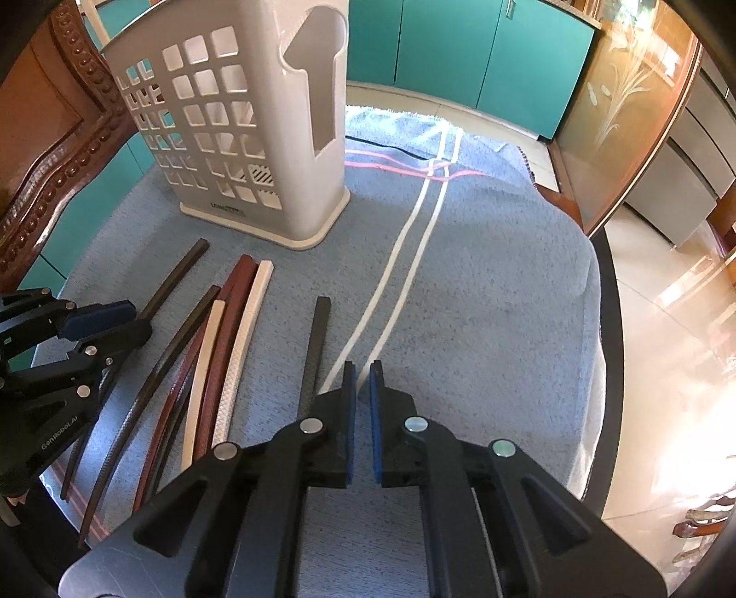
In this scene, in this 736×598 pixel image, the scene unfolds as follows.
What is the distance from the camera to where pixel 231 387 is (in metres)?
0.119

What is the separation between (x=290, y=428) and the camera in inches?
3.07

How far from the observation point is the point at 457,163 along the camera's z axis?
0.645 feet

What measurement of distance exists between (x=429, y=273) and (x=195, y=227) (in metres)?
0.165

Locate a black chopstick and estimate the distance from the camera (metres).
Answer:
(317, 340), 0.133 metres

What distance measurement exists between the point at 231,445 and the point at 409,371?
88 millimetres

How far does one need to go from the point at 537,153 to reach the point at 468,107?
0.406m

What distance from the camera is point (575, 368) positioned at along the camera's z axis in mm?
129

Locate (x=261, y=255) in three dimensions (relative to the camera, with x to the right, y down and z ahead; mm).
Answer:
(-63, -27, 164)

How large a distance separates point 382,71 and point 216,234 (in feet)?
4.659

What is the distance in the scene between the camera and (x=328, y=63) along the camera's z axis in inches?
3.88

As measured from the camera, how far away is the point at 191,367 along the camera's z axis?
12.5cm

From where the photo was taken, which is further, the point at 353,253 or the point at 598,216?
the point at 598,216

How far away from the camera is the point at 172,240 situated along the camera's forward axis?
16.9 cm

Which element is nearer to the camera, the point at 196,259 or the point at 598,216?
the point at 196,259

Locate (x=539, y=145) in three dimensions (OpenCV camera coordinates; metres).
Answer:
(0.874, -0.768, 1.056)

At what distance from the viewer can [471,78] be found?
0.947m

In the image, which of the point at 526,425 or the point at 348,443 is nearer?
the point at 348,443
